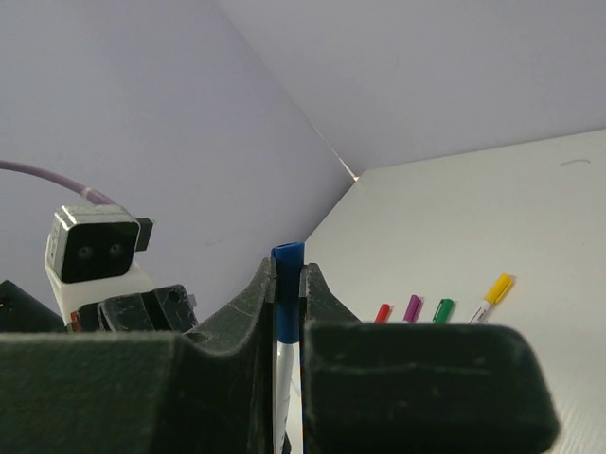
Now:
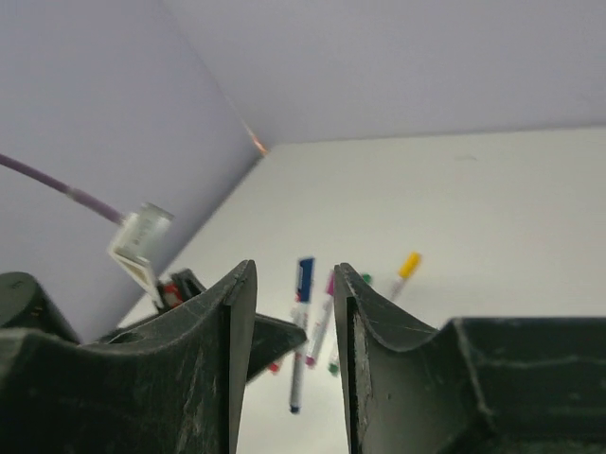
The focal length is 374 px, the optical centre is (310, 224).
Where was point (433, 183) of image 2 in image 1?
[531, 195]
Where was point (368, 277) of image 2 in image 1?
[452, 303]
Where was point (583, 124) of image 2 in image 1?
out of view
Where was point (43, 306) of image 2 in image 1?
moved
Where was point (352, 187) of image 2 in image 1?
[439, 206]
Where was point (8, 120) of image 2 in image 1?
[132, 167]
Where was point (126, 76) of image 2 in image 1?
[223, 120]
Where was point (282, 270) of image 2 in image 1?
[362, 295]
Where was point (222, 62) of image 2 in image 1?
[308, 97]
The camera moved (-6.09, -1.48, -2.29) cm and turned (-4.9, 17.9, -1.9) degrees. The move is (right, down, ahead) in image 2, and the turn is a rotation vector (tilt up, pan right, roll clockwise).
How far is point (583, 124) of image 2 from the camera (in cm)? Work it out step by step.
In image 1: out of view, so can't triangulate
Depth by eye: about 52.3 cm
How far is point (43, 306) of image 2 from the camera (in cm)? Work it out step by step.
In image 1: it moved, so can't triangulate
Depth by eye: about 21.7 cm
